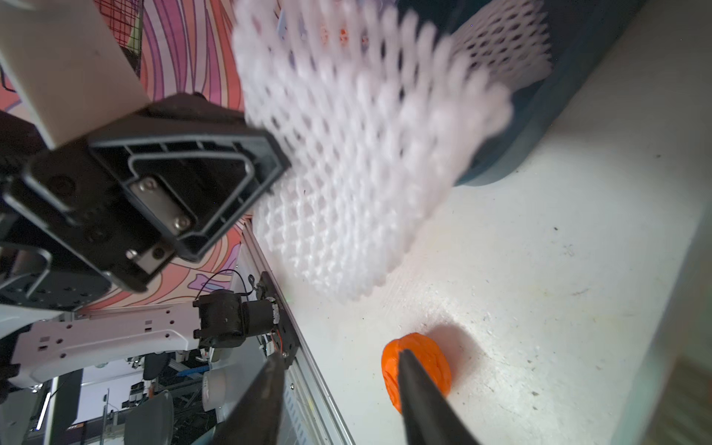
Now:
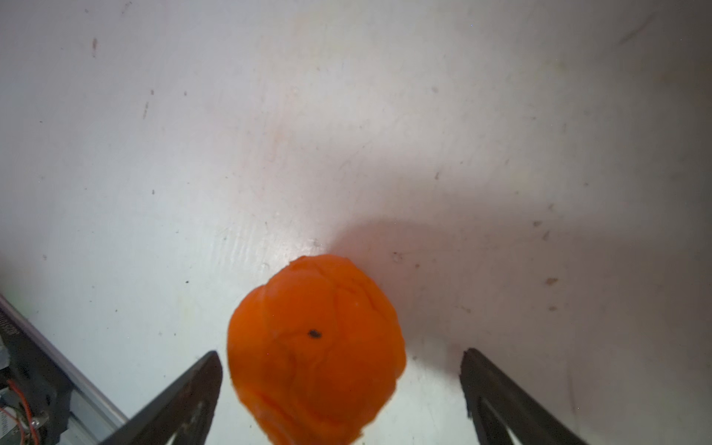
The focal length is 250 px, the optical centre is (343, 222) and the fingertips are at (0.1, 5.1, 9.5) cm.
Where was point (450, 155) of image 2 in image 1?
[491, 312]
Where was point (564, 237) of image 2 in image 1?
[542, 374]
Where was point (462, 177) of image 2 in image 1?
[495, 324]
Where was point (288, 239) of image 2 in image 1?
[412, 318]
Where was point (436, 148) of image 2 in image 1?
[485, 307]
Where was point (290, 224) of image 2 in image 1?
[414, 312]
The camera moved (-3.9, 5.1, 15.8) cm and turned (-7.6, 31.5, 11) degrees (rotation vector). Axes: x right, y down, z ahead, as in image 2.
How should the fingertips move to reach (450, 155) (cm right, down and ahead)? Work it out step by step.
Same point in image 1: (491, 312)
Lens distortion: small
Corrected for the turn = (491, 312) rotated by (7.6, -31.5, -11) degrees = (346, 253)
Parallax in x = 346 − 450 = -104 px
Pixels from centre = 346 − 343 = 3 px
Depth = (focal length × move right − pixels from centre × move ahead) / parallax = (250 × (-3.9) − 3 × 15.8) / (-104) = (-975 − 47.4) / (-104) = -1022.4 / (-104) = 9.8 cm
Right of the camera = (x − centre x) × depth / focal length = (450 − 343) × 9.8 / 250 = 4.2 cm
Down from the camera = (y − centre y) × depth / focal length = (155 − 222) × 9.8 / 250 = -2.6 cm
Offset = (right, down, depth) − fingertips = (4.2, -2.6, 9.8) − (0.1, 5.1, 9.5) = (4.1, -7.7, 0.3) cm
Would the fingertips close on that exact spot? no
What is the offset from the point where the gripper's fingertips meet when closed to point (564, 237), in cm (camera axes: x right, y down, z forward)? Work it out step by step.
Same point in image 1: (542, 374)
Lens distortion: small
Corrected for the turn = (542, 374) rotated by (7.6, -31.5, -11) degrees = (384, 286)
Parallax in x = 384 − 564 = -180 px
Pixels from centre = 384 − 343 = 41 px
Depth = (focal length × move right − pixels from centre × move ahead) / parallax = (250 × (-3.9) − 41 × 15.8) / (-180) = (-975 − 647.8) / (-180) = -1622.8 / (-180) = 9.0 cm
Right of the camera = (x − centre x) × depth / focal length = (564 − 343) × 9.0 / 250 = 8.0 cm
Down from the camera = (y − centre y) × depth / focal length = (237 − 222) × 9.0 / 250 = 0.5 cm
Offset = (right, down, depth) − fingertips = (8.0, 0.5, 9.0) − (0.1, 5.1, 9.5) = (7.9, -4.6, -0.5) cm
Would the fingertips close on that exact spot? no
